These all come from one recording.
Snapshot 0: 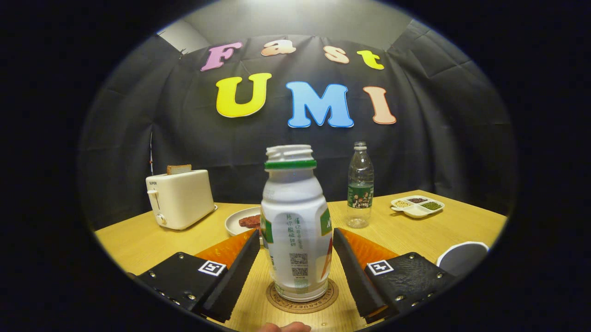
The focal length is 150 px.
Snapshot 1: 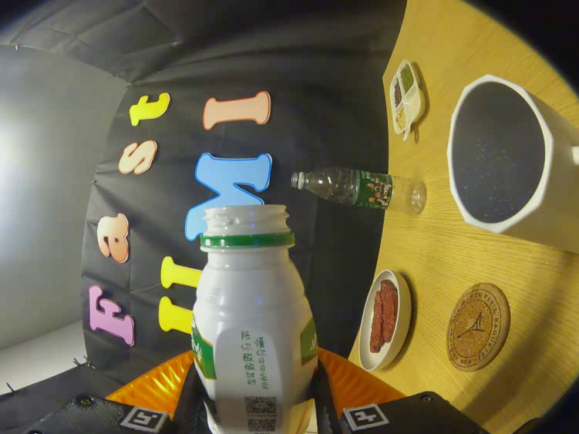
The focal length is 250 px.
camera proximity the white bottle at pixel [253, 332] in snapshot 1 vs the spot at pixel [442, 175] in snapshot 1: The white bottle at pixel [253, 332] in snapshot 1.
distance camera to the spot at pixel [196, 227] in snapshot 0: 27.6 centimeters.
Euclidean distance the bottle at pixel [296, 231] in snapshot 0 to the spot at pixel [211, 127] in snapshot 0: 69.1 centimeters.
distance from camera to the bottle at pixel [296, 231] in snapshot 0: 9.6 centimeters.
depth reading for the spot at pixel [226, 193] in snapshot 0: 61.4 centimeters.
